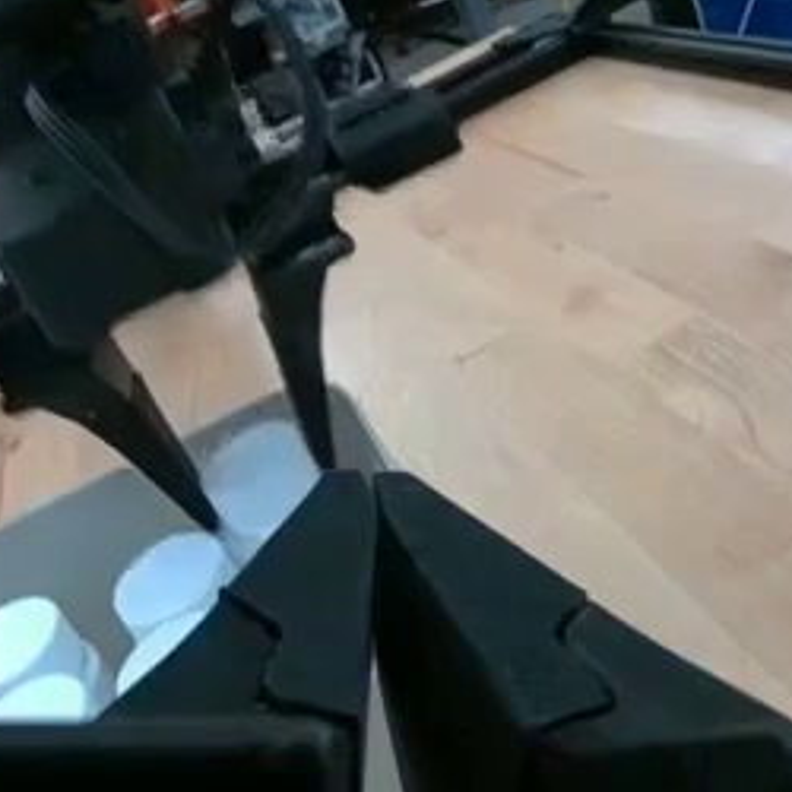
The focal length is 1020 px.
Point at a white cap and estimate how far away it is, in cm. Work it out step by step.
Location: (182, 568)
Edges: (114, 607), (226, 554)
Apparent span = sqrt((226 - 114)**2 + (607 - 554)**2) = 124 px
Physical span ~ 3.6 cm
Distance from the camera = focal length * physical span / apparent span = 1020 * 3.6 / 124 = 29.6 cm
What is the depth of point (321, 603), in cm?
7.3
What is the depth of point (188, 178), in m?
0.219
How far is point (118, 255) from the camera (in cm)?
22.3
